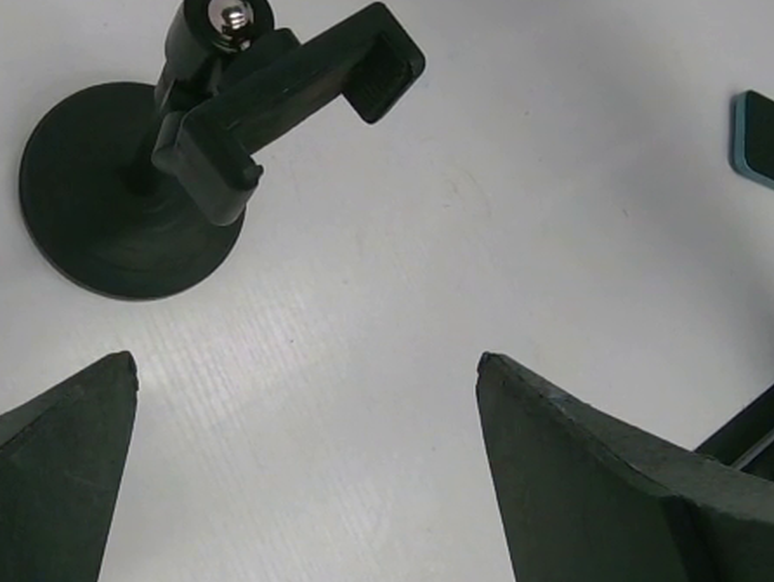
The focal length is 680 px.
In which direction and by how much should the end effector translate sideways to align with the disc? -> It comes to 3.5 inches to the left.
